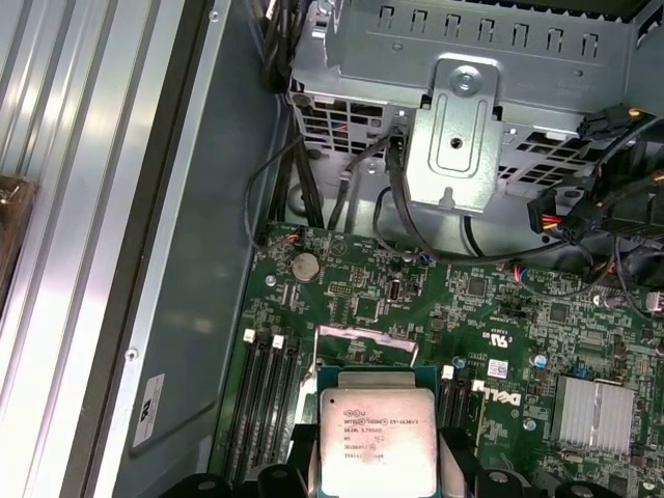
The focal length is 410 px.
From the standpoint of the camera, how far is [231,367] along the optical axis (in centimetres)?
29.1

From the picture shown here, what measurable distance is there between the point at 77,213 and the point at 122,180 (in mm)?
45

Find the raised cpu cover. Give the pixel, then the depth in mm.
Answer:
(358, 334), 291 mm

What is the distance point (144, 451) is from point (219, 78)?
0.570ft

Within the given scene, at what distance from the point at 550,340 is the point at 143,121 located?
0.35 m

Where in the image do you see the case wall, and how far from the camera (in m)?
(198, 260), 0.209 m

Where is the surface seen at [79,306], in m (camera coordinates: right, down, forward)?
(-0.197, 0.040, 0.319)

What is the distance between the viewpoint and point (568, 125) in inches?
8.72

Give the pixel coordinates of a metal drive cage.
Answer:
(467, 115)

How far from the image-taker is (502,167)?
0.28m

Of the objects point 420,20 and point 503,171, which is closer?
point 420,20

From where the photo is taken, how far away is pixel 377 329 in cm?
29.1

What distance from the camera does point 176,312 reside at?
19.6cm

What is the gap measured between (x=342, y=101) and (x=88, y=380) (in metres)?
0.18

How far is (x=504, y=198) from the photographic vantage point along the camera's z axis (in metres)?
0.31

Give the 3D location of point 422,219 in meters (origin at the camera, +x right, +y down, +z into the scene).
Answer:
(0.070, -0.027, 0.312)

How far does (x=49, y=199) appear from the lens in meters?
0.33

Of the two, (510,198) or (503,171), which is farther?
(510,198)

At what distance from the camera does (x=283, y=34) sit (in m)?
0.22

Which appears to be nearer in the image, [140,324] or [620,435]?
[140,324]
